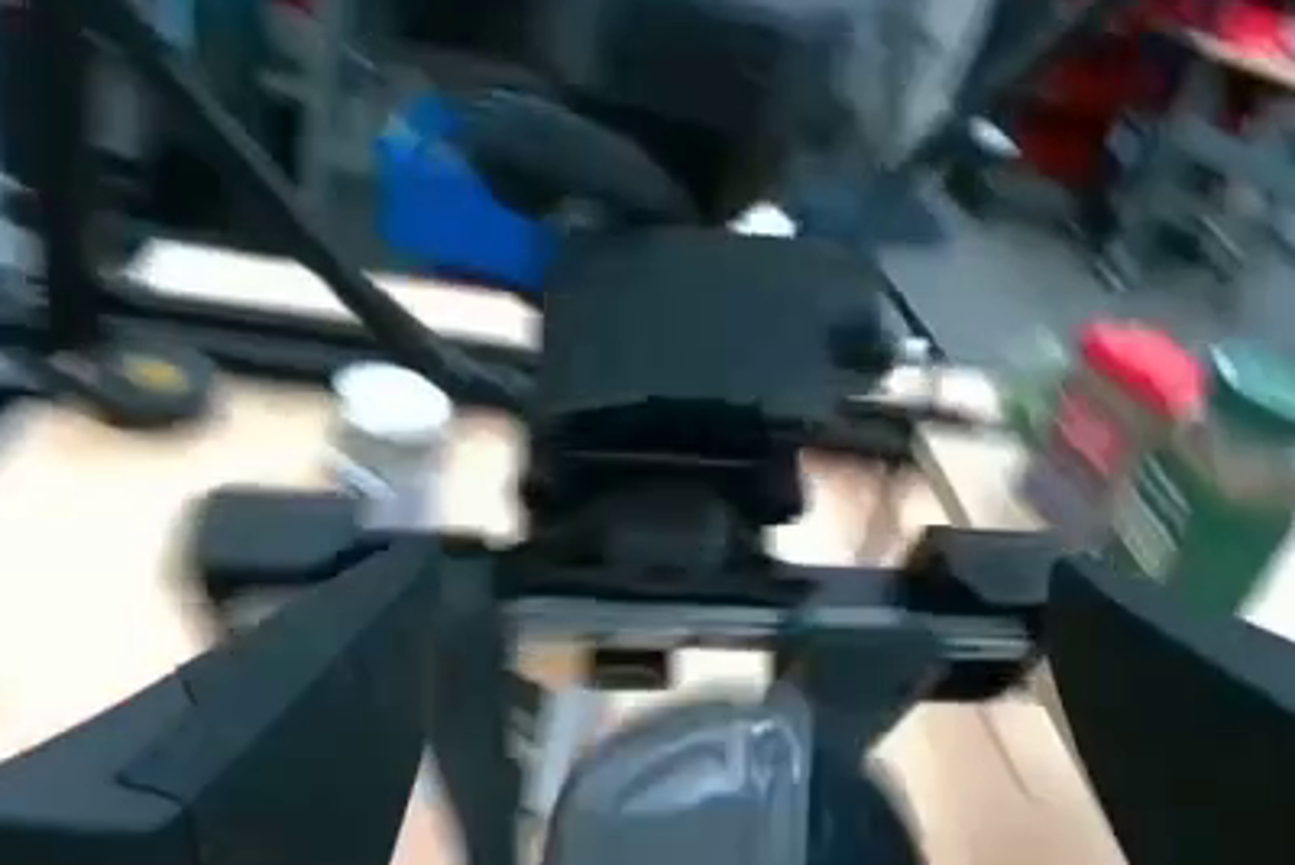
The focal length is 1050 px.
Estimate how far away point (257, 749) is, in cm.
6.7
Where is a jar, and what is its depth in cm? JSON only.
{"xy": [1125, 403], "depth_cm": 40.6}
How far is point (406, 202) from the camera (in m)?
2.129
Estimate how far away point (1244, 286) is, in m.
4.168
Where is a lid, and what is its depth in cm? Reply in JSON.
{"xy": [1277, 396], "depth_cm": 33.9}
